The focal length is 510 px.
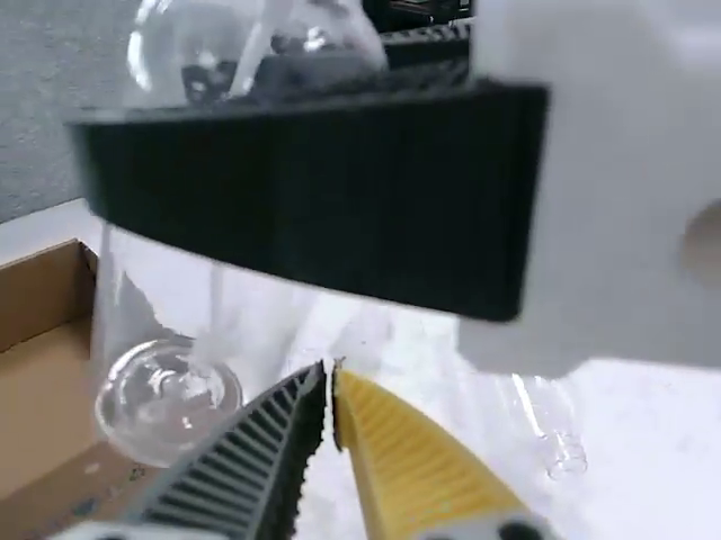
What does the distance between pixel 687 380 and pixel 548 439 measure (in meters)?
0.098

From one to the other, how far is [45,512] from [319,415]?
0.132 meters

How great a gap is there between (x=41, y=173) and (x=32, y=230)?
0.047 m

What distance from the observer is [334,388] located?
123 mm

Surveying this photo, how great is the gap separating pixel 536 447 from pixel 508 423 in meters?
0.019

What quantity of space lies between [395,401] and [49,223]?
0.405 meters

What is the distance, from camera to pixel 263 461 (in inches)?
3.63

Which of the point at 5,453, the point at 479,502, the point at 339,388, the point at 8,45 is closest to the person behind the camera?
the point at 479,502

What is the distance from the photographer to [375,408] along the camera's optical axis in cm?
11.2

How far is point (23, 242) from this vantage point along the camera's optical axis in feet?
1.294

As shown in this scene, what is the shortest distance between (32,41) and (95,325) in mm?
222

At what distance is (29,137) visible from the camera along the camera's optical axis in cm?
39.7

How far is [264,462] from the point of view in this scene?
0.301 feet

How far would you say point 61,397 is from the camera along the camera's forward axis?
27.5cm

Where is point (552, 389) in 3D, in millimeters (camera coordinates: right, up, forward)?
(107, -67, 287)

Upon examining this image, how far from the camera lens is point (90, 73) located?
411 millimetres

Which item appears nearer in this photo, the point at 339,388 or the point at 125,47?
the point at 339,388

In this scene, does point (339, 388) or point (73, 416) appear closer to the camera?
point (339, 388)

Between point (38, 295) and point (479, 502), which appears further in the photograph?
point (38, 295)

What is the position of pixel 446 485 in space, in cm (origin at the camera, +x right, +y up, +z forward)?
(1.5, -3.8, 9.0)

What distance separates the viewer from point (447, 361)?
30.6 centimetres

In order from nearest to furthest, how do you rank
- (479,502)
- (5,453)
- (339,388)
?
(479,502) < (339,388) < (5,453)

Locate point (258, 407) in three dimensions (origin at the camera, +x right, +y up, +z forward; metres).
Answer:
(-0.022, -0.029, 0.106)
